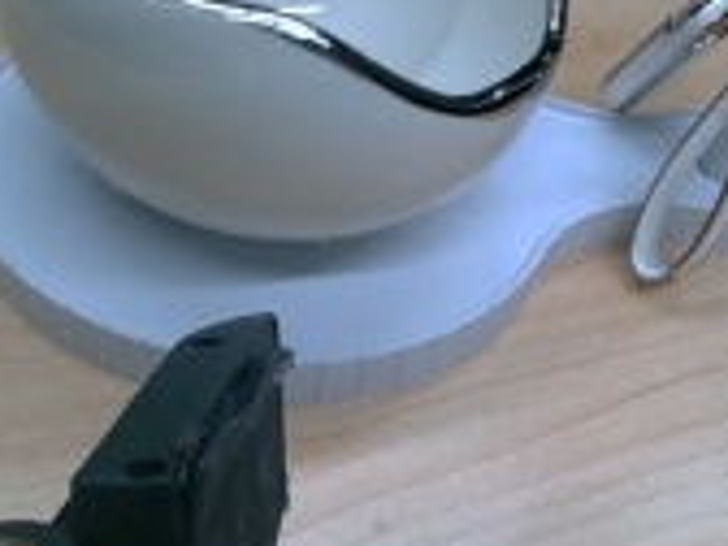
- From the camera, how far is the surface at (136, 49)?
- Approximately 18.3 centimetres.
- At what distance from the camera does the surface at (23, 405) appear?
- Approximately 22.1 centimetres.
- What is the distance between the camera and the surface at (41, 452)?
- Approximately 21.3 centimetres.
